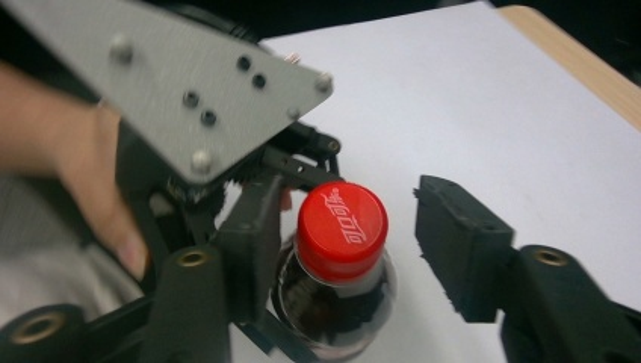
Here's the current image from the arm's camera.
camera depth of the red cap @ (343, 227) = 109 mm
pixel (126, 223) depth = 147 mm
closer: pixel (324, 333) or pixel (603, 68) = Pixel (324, 333)
direct distance the red cap @ (343, 227)–pixel (372, 91) = 329 mm
